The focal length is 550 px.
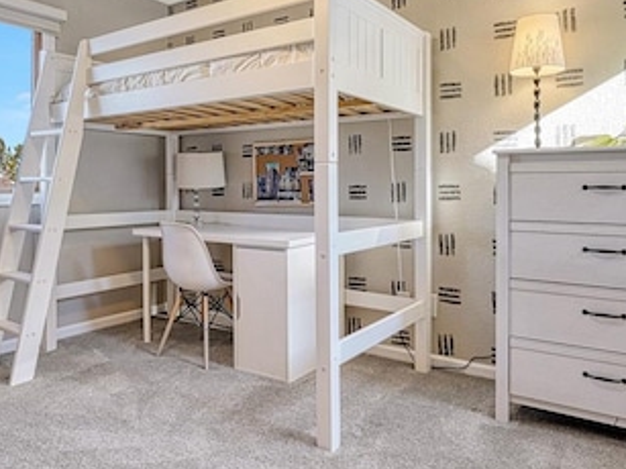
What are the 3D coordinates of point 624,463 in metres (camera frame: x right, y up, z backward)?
(1.06, -0.77, -2.06)

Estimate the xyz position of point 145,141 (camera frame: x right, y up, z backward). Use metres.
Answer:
(-1.23, 0.69, -3.87)

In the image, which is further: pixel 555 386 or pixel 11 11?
pixel 11 11

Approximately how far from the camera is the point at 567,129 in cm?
261

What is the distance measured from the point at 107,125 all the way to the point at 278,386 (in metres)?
2.02

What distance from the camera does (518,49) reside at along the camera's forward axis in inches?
95.6

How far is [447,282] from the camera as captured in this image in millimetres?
2993

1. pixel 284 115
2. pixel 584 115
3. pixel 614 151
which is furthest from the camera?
pixel 284 115

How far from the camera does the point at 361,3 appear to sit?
2212 mm

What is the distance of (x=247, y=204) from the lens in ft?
12.4

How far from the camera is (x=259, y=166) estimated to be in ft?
12.1

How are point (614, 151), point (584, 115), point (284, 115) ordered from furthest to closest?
point (284, 115)
point (584, 115)
point (614, 151)

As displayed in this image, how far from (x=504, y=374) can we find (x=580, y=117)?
1.22m

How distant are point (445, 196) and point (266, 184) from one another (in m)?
1.25

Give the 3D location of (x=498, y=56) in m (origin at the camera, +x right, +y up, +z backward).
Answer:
(0.93, 0.91, -2.76)

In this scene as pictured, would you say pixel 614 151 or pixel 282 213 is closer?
pixel 614 151

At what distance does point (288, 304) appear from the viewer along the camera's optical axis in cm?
264

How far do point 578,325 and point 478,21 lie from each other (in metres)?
1.56

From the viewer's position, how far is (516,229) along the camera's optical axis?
2.27 metres

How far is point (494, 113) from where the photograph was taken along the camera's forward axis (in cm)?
279

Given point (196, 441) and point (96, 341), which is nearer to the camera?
point (196, 441)

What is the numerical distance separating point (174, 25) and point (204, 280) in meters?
1.29

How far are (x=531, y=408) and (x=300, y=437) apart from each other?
3.40 ft
